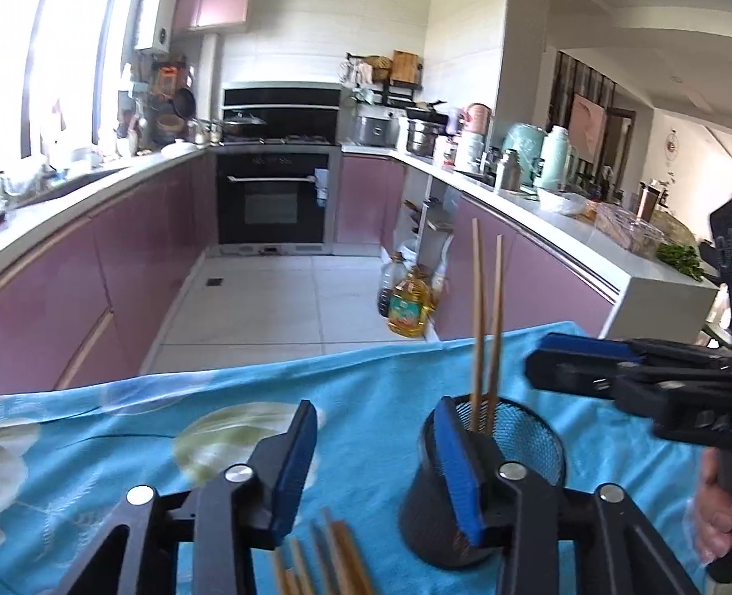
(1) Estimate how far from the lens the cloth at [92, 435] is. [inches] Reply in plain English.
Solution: Along the camera's viewing axis, the cloth at [92, 435] is 8.5 in out.
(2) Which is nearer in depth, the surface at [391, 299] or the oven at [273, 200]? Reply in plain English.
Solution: Looking at the surface at [391, 299] and the oven at [273, 200], what sits nearer the lens is the surface at [391, 299].
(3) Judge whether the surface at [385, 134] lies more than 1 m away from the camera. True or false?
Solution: true
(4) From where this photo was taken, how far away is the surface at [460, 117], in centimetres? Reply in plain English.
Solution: The distance from the camera to the surface at [460, 117] is 165.3 cm.
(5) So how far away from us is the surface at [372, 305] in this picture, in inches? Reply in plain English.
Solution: From the lens, the surface at [372, 305] is about 76.3 in away.
